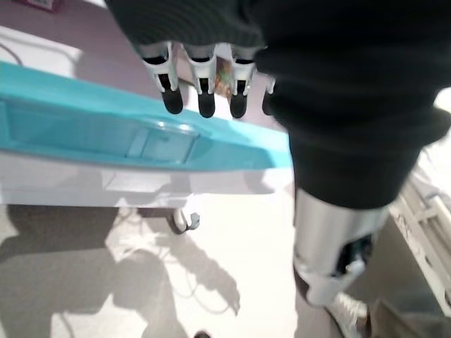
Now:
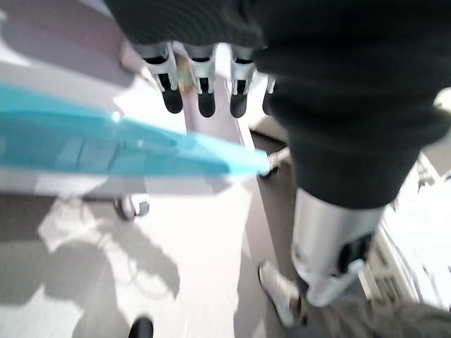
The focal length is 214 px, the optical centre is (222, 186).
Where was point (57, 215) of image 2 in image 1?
[119, 230]
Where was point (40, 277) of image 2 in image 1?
[108, 288]
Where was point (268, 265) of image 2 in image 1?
hidden
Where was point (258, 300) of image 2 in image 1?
[320, 319]
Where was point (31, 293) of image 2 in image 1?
[100, 304]
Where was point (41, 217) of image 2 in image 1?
[106, 233]
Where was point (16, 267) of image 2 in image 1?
[88, 280]
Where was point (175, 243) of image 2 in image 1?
[227, 256]
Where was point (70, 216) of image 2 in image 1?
[131, 231]
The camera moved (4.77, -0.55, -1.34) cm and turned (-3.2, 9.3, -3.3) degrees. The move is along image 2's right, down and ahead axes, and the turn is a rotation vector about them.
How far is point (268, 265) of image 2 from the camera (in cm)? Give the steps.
In image 1: hidden, so can't triangulate
Depth ≈ 98.7 cm
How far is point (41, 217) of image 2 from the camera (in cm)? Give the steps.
In image 1: (106, 233)
Lens distortion: small
Corrected for the turn = (106, 233) rotated by (3.2, -9.3, 3.3) degrees = (55, 217)
Shift in x = 55 - 41 = 14 px
Pixels from centre = 55 - 222 = -167 px
Depth = (focal length · move right - pixels from centre · move ahead) / shift = (214 · 4.77 - (-167) · (-1.34)) / 14 = (1020.78 - 223.78) / 14 = 797 / 14 = 56.9 cm
